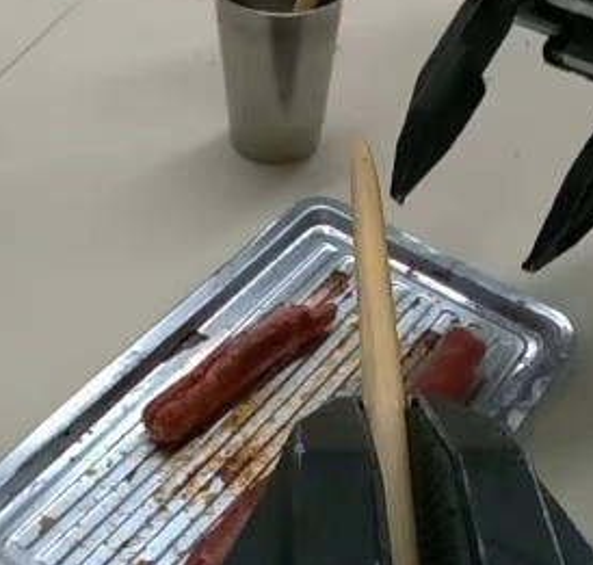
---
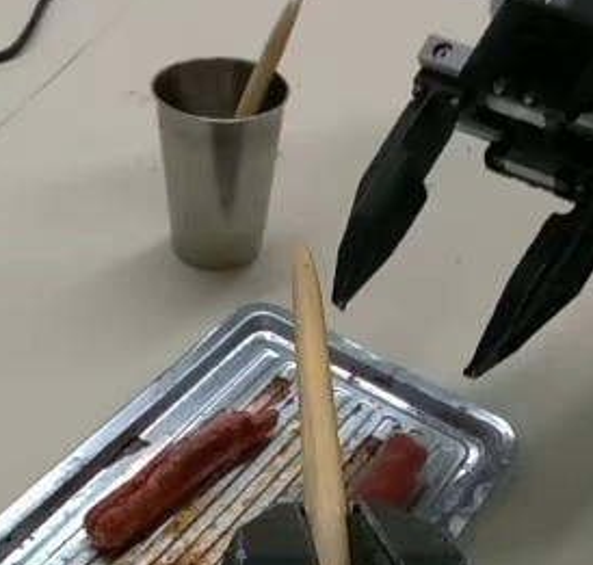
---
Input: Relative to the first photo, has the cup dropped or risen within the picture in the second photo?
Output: Dropped.
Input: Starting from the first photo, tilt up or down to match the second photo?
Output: Up.
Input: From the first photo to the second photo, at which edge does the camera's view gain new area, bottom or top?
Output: Top.
